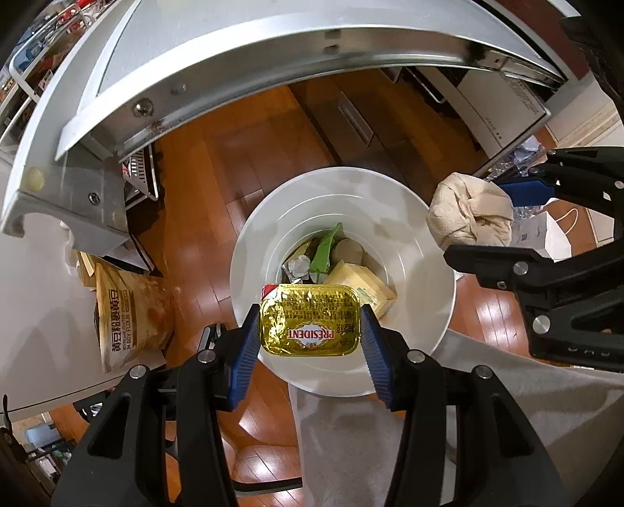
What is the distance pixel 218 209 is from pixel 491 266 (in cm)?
82.9

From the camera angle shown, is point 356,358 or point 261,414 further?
point 261,414

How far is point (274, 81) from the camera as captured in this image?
72 millimetres

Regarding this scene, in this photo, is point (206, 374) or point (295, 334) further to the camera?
point (295, 334)

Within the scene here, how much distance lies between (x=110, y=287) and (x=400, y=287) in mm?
649

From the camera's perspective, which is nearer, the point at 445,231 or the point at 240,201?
the point at 445,231

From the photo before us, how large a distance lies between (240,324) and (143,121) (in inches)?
8.74

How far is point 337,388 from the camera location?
0.25m

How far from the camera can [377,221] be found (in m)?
0.36

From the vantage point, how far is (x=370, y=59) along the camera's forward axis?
7.4 cm

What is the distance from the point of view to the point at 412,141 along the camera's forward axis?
1.320ft

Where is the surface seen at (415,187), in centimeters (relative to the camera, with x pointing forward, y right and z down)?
(47.2, 23.0, -14.9)

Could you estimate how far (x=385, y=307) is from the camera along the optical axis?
0.38 metres

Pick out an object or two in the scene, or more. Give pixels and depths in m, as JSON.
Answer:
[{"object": "green wrapper", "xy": [326, 250], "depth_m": 0.411}, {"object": "round white trash bin", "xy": [421, 332], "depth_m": 0.289}, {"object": "gold foil butter packet", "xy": [309, 320], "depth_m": 0.110}, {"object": "yellow box", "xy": [361, 283], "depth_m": 0.368}, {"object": "brown snack bag", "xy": [129, 316], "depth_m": 0.481}]

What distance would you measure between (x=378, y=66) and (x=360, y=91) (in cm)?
49.0

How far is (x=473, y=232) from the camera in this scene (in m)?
0.10

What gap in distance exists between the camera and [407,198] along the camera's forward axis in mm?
292

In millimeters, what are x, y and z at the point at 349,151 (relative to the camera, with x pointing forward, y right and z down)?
(669, 120, -314)
